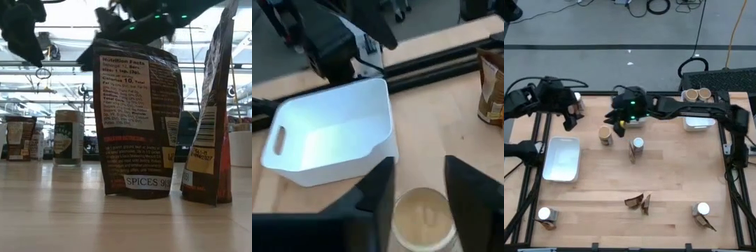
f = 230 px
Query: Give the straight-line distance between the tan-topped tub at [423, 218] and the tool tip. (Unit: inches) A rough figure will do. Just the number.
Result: 4
